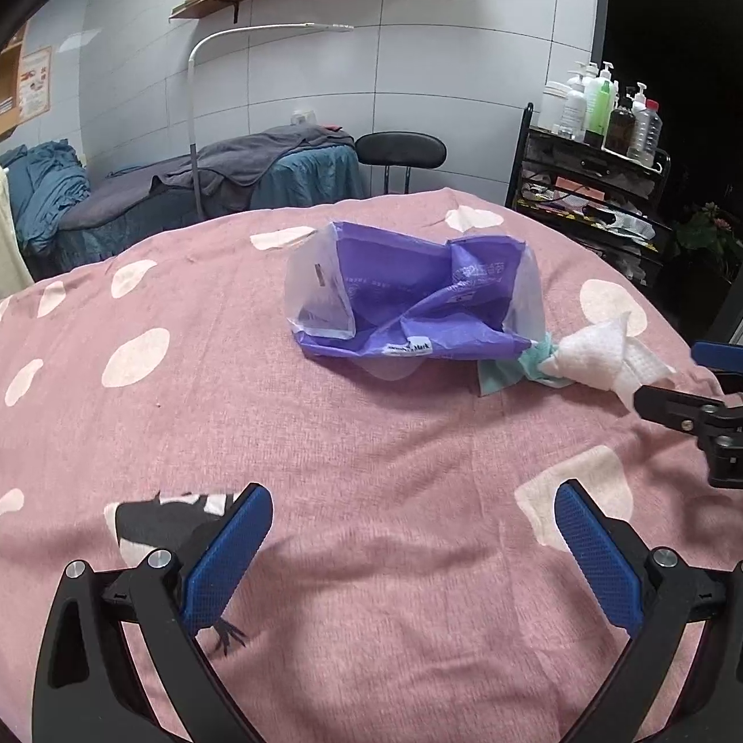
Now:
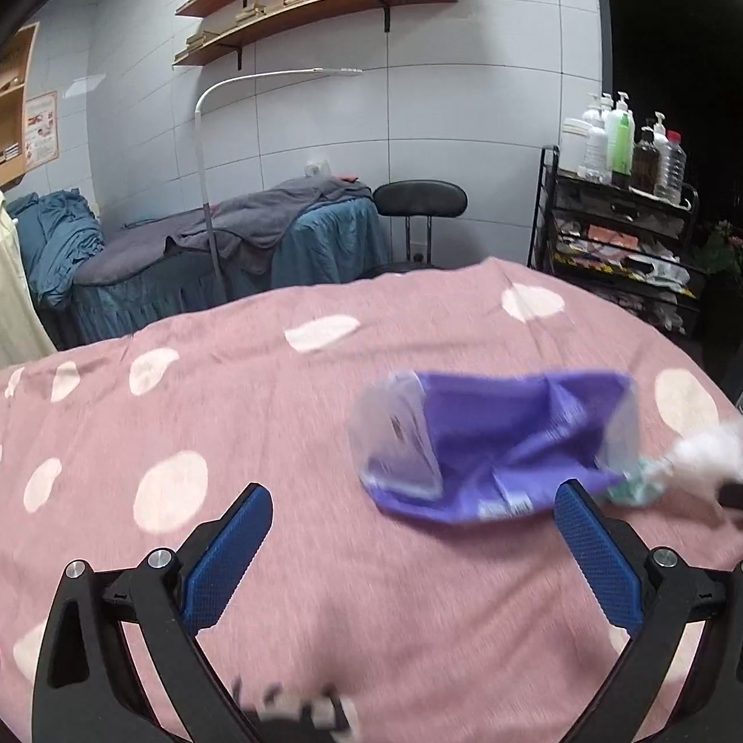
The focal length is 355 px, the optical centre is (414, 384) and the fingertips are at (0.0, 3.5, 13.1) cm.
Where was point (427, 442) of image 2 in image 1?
[341, 282]
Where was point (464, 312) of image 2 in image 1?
[409, 223]
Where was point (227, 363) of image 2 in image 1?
[198, 262]
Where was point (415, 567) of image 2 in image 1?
[327, 399]
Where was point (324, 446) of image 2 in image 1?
[268, 312]
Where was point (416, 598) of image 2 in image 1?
[322, 422]
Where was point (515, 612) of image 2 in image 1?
[420, 459]
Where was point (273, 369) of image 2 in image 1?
[236, 263]
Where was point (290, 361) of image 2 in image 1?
[251, 256]
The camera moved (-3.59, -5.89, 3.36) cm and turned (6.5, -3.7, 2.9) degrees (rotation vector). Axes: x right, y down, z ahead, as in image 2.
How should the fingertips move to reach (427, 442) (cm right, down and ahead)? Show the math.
In image 1: (341, 282)
Lens distortion: small
With the camera's turn undone = (341, 282) rotated by (-6.5, 3.7, -2.9) degrees = (362, 328)
Shift in y = 328 - 442 = -114 px
Pixels from centre = 328 - 384 = -56 px
Depth = (focal length · move down - pixels from centre · move ahead) / shift = (355 · (-5.89) - (-56) · 3.36) / (-114) = (-2090.95 - (-188.16)) / (-114) = -1902.79 / (-114) = 16.7 cm
Right of the camera = (x - centre x) · depth / focal length = (427 - 414) · 16.7 / 355 = 0.6 cm
Down from the camera = (y - centre y) · depth / focal length = (442 - 384) · 16.7 / 355 = 2.7 cm
Offset = (right, down, depth) - fingertips = (0.6, 2.7, 16.7) - (0.0, 3.5, 13.1) = (0.6, -0.8, 3.6) cm
Would closing now pinch that exact spot? no
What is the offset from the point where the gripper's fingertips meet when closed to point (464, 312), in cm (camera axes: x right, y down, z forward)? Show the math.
In image 1: (409, 223)
Lens distortion: too large to triangulate
Depth by eye ≈ 31.6 cm
Right of the camera ≈ 4.6 cm
Down from the camera ≈ -6.6 cm
Offset = (right, down, depth) - fingertips = (4.6, -6.6, 31.6) - (0.0, 3.5, 13.1) = (4.6, -10.1, 18.5) cm
Would closing now pinch that exact spot? no
